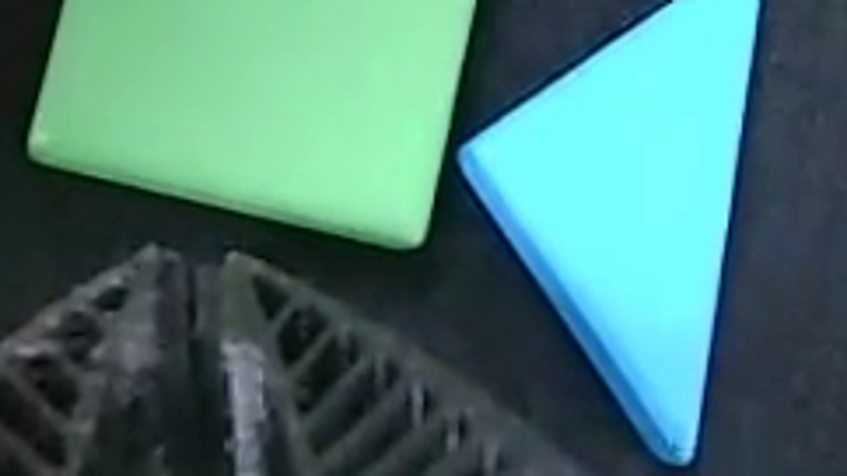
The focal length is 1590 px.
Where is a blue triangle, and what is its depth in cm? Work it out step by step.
Location: (635, 187)
Endpoints: (463, 172), (734, 210)
Span in the image = √((734 − 463)² + (210 − 172)²) = 274 px
Real span ≈ 2.6 cm
Depth = focal length × real span / span in the image = 1590 × 2.6 / 274 = 15.1 cm
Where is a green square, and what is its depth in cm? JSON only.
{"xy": [271, 8], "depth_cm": 14.5}
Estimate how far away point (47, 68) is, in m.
0.150
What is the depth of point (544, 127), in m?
0.149
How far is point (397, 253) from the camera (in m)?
0.152
